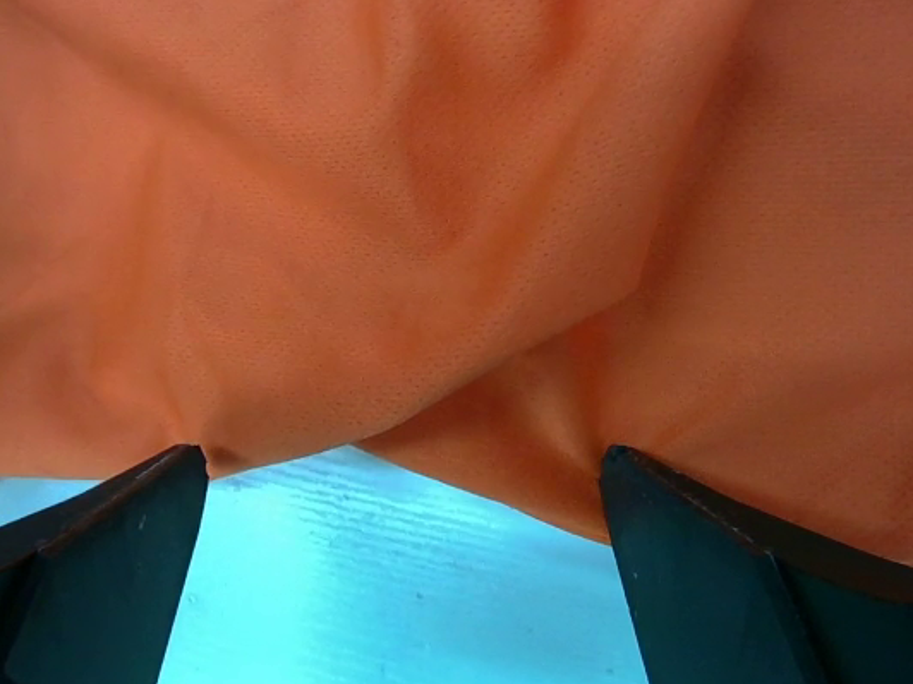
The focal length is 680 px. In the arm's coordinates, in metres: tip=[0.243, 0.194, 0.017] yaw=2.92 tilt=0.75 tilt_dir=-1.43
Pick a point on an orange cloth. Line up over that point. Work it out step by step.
Orange cloth: pixel (483, 220)
Spot straight below the gripper: (407, 455)
Gap right in the picture ≈ 0.017 m
Gap up in the picture ≈ 0.052 m
Picture right, in the arm's axes = (cos(yaw), sin(yaw)) = (cos(2.92), sin(2.92)) = (-0.976, 0.220)
Picture up, in the arm's axes = (-sin(yaw), cos(yaw)) = (-0.220, -0.976)
Move = gap right × picture right + gap up × picture up = 0.017 × (-0.976, 0.220) + 0.052 × (-0.220, -0.976) = (-0.028, -0.047) m
New position = tip + move = (0.243, 0.194) + (-0.028, -0.047) = (0.215, 0.147) m
Distance to move = √((-0.028)² + (-0.047)²) = 0.055 m
Lined up already (within 0.02 m)? 0.055 ≥ 0.02, so no
